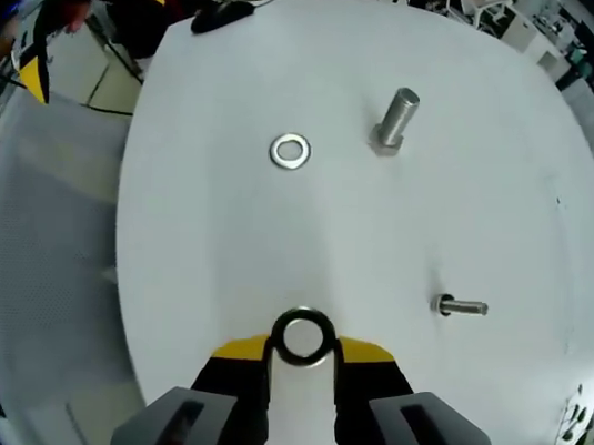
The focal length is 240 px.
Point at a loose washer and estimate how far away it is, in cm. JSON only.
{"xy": [289, 150], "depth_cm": 19.8}
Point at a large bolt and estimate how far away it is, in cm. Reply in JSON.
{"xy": [396, 119], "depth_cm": 15.3}
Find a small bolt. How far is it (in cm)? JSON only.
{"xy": [461, 306], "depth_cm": 13.4}
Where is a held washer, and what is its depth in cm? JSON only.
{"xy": [303, 313], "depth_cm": 12.9}
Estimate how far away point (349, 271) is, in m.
0.177
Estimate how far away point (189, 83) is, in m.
0.222
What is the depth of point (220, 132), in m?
0.204
